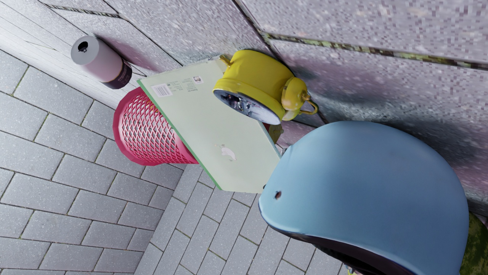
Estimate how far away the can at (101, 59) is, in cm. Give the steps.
Endpoints: (75, 41), (127, 84)
Actual span ≈ 12.7 cm
Span in the image = √((127 − 75)² + (84 − 41)²) = 67 px
Focal length ≈ 350 px
Depth = focal length × actual span / span in the image = 350 × 12.7 / 67 = 66.3 cm
